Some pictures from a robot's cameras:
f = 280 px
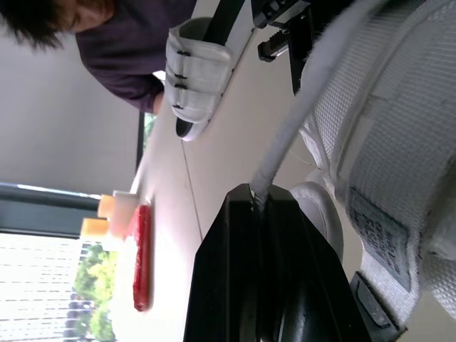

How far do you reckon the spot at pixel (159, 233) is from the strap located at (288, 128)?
49 cm.
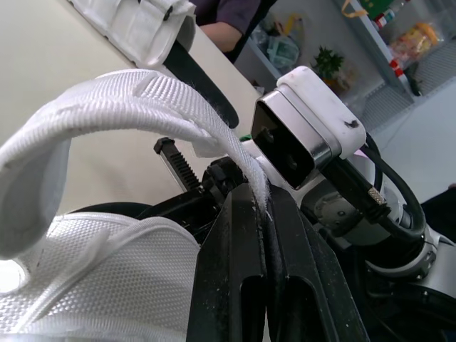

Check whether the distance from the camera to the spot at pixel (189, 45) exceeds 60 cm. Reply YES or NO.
NO.
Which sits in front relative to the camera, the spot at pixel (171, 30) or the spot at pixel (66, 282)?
The spot at pixel (66, 282).
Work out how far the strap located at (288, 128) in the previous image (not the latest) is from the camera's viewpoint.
8 cm.
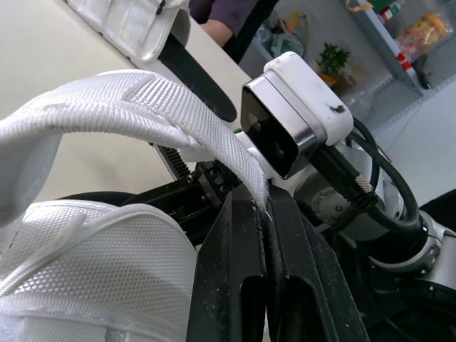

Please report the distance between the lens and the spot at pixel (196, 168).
16 cm.
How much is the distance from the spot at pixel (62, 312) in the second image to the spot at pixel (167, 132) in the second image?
6 cm.
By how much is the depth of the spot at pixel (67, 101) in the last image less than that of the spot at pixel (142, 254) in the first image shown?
47 cm.
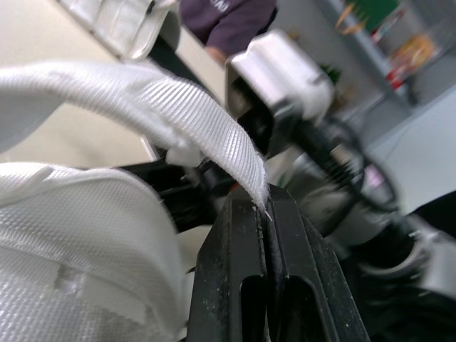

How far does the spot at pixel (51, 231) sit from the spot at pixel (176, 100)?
5 cm.
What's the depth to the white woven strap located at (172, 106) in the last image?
7 cm.
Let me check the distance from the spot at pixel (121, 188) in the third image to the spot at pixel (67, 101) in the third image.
15 cm.
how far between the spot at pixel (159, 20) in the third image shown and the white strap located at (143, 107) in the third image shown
26 cm.
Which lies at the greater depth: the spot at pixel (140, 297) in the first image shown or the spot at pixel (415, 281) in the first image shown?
The spot at pixel (140, 297) in the first image shown.
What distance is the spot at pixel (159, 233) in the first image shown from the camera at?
53 cm.
